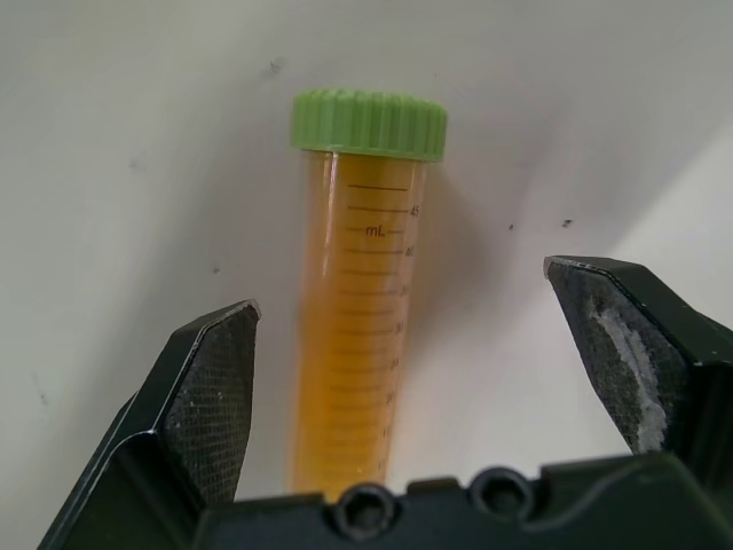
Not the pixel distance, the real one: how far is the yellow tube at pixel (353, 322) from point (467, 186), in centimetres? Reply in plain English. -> Measured in 3D, the distance from the yellow tube at pixel (353, 322) to point (467, 186) is 4.5 cm.
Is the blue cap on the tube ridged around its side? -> The cap is ridged, but it is green rather than blue.
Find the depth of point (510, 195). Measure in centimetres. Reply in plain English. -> Point (510, 195) sits 11.2 cm from the camera.
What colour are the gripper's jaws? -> Black and dark grey.
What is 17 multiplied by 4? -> 17 multiplied by 4 is 68.
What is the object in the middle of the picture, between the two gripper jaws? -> It is a capped plastic tube with measuring marks on its side.
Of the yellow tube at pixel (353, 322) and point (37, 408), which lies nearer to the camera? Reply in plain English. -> Measured from the camera, the closer of the yellow tube at pixel (353, 322) and point (37, 408) is the yellow tube at pixel (353, 322).
